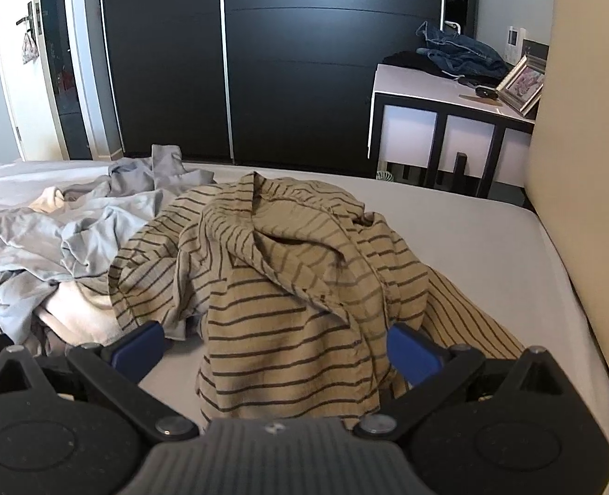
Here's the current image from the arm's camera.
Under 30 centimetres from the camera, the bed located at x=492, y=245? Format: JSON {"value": false}
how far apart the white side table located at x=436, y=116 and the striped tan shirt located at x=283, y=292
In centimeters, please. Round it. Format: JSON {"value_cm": 63}
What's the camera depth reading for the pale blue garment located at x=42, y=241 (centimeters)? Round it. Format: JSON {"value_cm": 37}
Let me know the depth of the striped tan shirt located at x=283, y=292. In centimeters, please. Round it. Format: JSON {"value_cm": 24}
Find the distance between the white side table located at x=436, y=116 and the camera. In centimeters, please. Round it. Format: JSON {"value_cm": 68}
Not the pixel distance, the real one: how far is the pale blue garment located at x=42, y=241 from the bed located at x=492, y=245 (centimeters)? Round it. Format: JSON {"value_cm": 67}
